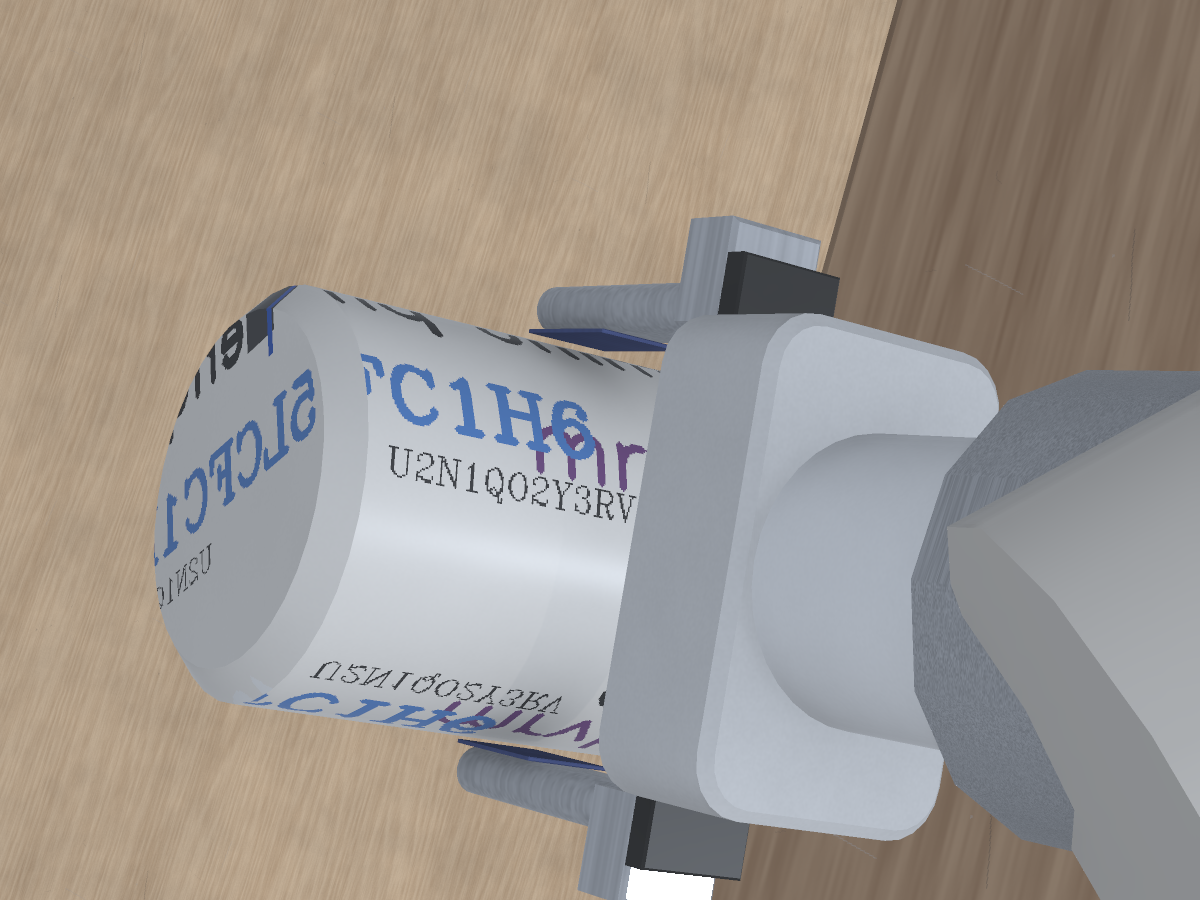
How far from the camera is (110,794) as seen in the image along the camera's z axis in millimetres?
1602

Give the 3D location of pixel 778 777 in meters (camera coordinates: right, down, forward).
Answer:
(0.030, 0.055, 0.430)

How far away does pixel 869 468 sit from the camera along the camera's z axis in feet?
1.352

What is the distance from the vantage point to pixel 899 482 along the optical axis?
0.403m

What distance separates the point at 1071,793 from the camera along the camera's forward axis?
35.2cm

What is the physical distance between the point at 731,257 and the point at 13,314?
127.5 centimetres

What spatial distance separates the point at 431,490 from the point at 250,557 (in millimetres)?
40

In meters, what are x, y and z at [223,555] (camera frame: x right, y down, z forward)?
(-0.073, 0.021, 0.502)

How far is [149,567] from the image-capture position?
163.3 cm

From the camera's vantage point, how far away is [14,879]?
62.72 inches

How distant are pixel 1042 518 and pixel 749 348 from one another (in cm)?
12.4

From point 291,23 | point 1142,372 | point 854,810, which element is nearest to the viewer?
point 1142,372

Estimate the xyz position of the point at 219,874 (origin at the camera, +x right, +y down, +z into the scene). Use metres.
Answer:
(-0.235, 0.262, 1.588)

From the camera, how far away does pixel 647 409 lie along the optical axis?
0.521 meters

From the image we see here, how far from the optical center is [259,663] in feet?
1.595

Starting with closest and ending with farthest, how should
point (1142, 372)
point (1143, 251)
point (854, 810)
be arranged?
point (1142, 372) < point (854, 810) < point (1143, 251)

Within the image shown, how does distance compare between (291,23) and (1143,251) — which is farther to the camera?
(291,23)

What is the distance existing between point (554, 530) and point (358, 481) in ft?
0.142

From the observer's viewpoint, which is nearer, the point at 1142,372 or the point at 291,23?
the point at 1142,372

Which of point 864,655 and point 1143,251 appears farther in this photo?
point 1143,251

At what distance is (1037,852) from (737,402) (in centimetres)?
43.8

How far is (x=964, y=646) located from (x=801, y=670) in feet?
0.188

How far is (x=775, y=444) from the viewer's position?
427mm
